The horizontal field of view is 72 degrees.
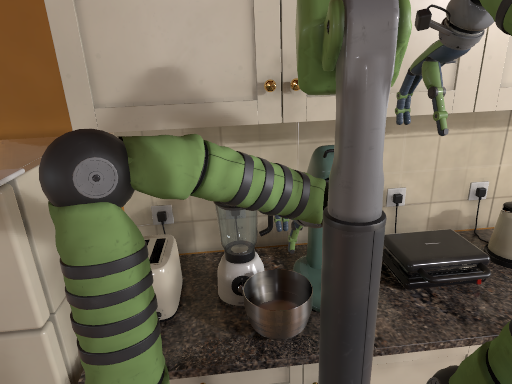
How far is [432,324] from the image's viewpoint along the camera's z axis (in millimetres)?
1057

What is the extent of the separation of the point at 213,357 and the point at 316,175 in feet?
2.029

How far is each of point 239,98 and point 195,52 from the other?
0.171m

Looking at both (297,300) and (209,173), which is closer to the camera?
(209,173)

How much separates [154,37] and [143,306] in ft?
2.514

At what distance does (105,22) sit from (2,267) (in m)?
0.648

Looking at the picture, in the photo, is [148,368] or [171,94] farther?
[171,94]

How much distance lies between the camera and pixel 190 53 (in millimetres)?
957

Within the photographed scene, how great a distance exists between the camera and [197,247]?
59.74 inches

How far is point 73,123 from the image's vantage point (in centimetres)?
98.1

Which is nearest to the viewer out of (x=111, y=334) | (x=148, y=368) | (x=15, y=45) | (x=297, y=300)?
(x=111, y=334)

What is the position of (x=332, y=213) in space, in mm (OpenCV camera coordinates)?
(63, 18, 290)

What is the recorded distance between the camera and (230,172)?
45.6 cm

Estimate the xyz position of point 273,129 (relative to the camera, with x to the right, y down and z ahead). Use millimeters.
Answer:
(69, -245, 1376)

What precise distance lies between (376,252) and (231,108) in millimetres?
796

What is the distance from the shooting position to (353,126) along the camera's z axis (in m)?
0.255

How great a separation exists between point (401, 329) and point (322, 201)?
70.7 cm

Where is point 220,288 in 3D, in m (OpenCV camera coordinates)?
(-0.120, 0.325, 1.181)

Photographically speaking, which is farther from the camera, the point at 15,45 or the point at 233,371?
the point at 15,45

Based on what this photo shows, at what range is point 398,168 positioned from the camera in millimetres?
1485

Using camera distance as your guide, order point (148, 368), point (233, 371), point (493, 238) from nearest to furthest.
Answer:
point (148, 368) < point (233, 371) < point (493, 238)

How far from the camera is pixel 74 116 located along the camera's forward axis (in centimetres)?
97.5

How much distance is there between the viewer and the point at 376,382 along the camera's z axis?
1088 millimetres
